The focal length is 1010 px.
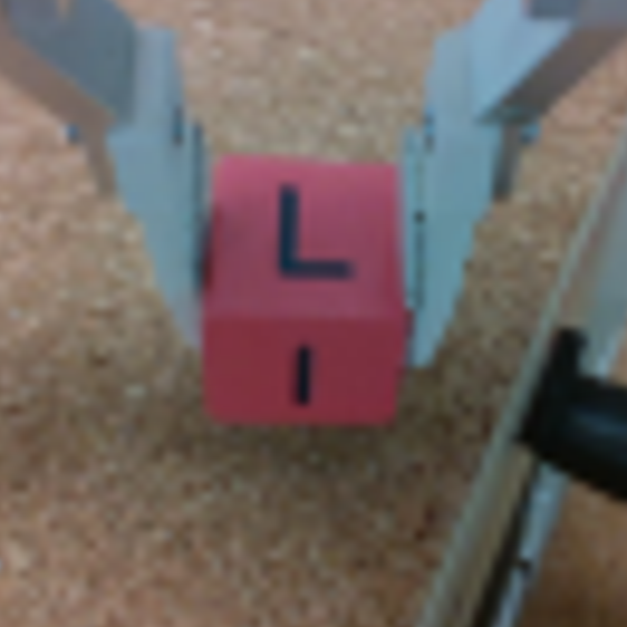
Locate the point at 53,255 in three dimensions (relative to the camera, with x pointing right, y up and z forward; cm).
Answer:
(-6.1, 1.4, 23.9)

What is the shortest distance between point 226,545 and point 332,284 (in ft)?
0.184

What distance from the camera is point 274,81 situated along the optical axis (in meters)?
0.272

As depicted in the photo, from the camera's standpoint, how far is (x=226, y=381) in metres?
0.184

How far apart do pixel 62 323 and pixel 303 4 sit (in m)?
0.123

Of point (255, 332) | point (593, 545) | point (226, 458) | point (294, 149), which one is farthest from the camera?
point (593, 545)

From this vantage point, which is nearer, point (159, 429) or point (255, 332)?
point (255, 332)

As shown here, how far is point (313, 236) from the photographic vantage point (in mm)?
182

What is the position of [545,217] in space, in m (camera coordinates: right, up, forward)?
(0.055, 0.023, 0.239)

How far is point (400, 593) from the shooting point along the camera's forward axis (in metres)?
0.187

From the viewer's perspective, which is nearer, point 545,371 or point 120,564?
point 120,564

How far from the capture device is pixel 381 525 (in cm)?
19.5

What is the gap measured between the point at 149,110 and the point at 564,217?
126 millimetres

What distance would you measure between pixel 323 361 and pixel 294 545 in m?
0.038

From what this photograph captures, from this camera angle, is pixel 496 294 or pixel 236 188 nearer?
pixel 236 188

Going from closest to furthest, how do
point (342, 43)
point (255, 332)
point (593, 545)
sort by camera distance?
point (255, 332) < point (342, 43) < point (593, 545)

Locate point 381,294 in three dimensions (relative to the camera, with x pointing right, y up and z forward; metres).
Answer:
(0.012, 0.003, 0.175)

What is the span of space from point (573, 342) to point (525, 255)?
5.0 cm

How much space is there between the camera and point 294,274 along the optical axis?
0.578ft

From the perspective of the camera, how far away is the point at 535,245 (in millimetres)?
234

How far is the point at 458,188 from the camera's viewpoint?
0.154 m

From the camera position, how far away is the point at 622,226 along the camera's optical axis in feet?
1.547

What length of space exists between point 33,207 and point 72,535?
0.089 metres
